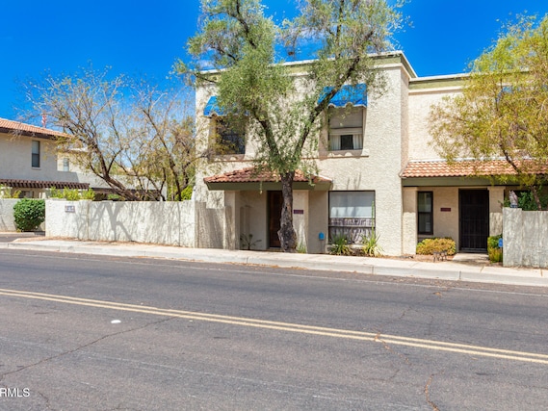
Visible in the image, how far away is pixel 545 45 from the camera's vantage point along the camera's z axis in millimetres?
13054

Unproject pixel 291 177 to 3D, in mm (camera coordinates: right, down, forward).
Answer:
(597, -965, 17318)

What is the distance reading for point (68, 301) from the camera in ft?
27.9

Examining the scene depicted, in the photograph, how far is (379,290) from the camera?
1055cm

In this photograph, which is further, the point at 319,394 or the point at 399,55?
the point at 399,55

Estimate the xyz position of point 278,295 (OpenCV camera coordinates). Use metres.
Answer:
(0.09, 1.72, 9.52)

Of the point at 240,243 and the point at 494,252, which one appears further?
the point at 240,243

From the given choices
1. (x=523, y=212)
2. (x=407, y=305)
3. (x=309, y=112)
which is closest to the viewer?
(x=407, y=305)

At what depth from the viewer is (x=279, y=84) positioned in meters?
15.2

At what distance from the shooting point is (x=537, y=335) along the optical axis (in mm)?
6879

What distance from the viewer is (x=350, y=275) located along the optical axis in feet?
42.2

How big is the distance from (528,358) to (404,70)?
604 inches

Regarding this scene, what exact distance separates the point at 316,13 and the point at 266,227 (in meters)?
8.69

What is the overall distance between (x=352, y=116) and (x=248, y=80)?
574cm

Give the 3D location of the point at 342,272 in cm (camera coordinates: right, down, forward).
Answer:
(183, 181, 1345)

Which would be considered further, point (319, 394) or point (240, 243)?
point (240, 243)

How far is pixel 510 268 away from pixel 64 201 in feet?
57.7

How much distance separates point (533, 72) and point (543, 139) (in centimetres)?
186

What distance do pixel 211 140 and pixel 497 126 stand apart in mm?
10860

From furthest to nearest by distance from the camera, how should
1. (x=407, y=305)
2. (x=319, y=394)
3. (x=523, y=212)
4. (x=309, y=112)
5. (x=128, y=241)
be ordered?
1. (x=128, y=241)
2. (x=309, y=112)
3. (x=523, y=212)
4. (x=407, y=305)
5. (x=319, y=394)

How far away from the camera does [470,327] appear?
285 inches

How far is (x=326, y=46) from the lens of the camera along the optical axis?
16203mm

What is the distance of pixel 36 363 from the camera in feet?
17.5
